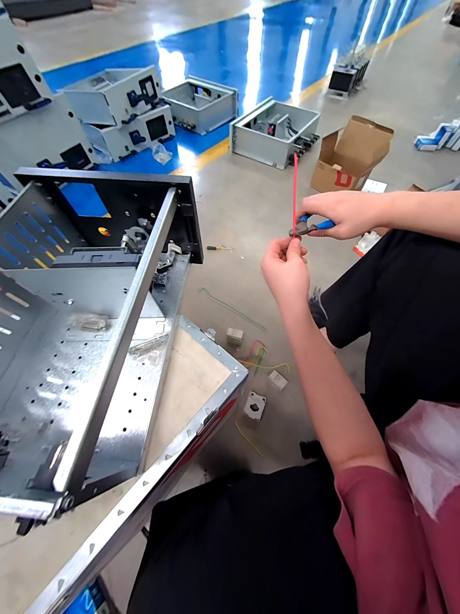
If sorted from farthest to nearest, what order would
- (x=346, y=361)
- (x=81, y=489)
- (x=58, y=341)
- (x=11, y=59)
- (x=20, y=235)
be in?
(x=11, y=59), (x=346, y=361), (x=58, y=341), (x=20, y=235), (x=81, y=489)

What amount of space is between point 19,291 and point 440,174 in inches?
87.66

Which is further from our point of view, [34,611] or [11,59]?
[11,59]

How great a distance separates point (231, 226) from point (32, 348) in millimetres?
1056

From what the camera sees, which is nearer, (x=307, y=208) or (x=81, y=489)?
(x=81, y=489)

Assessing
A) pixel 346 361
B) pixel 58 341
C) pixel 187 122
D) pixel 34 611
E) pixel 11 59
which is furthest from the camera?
pixel 187 122

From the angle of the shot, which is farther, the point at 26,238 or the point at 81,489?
the point at 26,238

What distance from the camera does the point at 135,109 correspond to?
4.902 feet

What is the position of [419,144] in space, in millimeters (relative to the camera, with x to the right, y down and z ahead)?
(1394, -1194, 1558)

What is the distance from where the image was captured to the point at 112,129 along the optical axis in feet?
4.782

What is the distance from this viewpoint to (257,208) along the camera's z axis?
1.283 meters

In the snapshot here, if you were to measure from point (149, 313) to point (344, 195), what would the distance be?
42.3cm

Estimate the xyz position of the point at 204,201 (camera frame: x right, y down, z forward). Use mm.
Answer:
(-156, -641, 1294)

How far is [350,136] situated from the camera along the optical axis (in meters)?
1.230

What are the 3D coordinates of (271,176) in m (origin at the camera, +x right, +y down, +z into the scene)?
(0.281, -0.892, 1.451)

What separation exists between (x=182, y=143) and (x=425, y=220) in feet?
6.658

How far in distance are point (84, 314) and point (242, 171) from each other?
4.909 ft

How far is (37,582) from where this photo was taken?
24.2 cm

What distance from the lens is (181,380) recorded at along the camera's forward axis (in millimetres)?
359

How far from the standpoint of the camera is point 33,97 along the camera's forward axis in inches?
45.05

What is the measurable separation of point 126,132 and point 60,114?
0.376 m

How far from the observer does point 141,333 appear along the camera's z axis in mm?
396

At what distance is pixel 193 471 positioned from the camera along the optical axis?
0.669 metres
